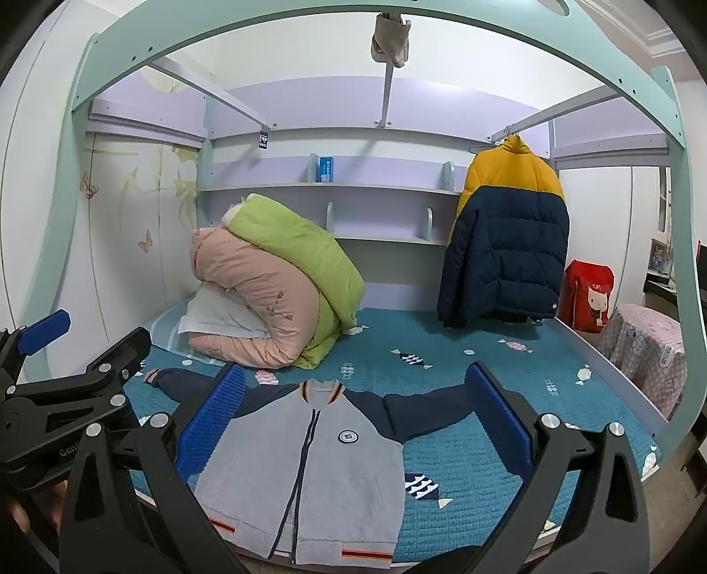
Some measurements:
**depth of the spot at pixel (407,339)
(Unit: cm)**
113.2 cm.

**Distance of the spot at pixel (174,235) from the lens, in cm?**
I'd estimate 112.0 cm.

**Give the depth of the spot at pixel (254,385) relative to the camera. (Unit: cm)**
78.8 cm, roughly.

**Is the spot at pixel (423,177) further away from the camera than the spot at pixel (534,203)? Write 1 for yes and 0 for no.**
1

